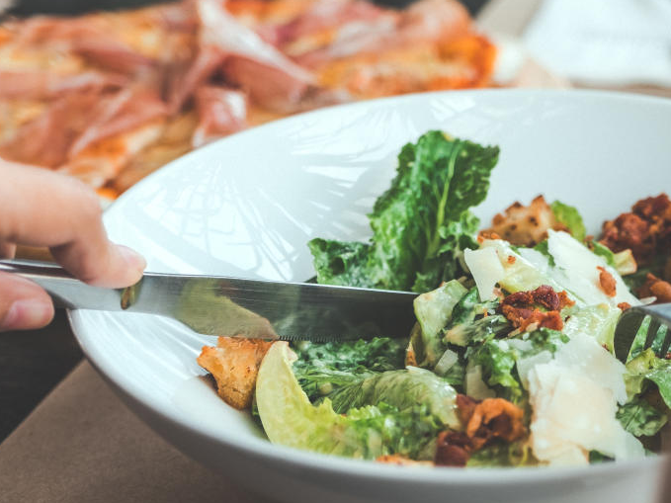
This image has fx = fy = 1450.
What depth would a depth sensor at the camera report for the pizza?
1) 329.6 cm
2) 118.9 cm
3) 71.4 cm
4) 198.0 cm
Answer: 3)
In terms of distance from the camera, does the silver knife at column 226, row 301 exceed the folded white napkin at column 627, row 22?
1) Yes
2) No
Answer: 2)
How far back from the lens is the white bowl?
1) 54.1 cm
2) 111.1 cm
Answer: 1)
